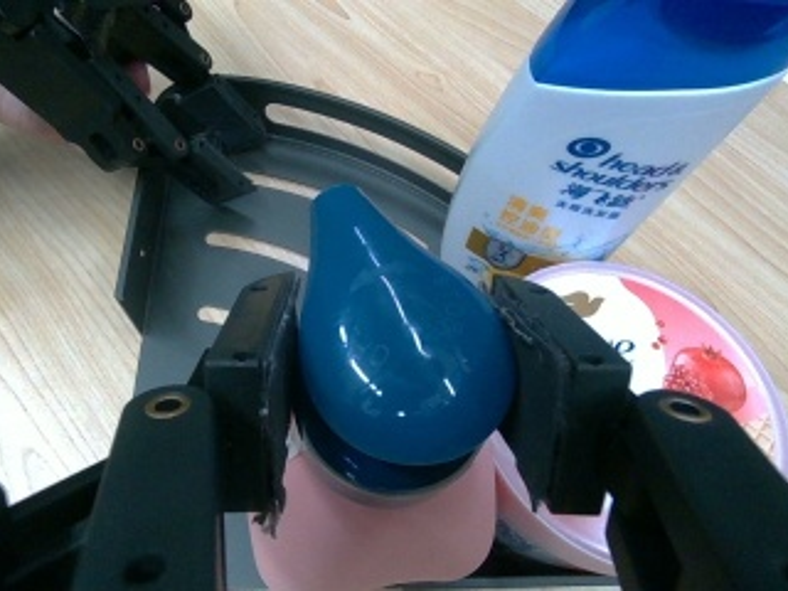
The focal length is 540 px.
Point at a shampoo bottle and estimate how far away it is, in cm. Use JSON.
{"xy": [646, 75], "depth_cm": 12.3}
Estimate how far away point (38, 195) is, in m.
0.27
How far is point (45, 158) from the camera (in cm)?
28.1
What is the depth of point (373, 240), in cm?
10.7
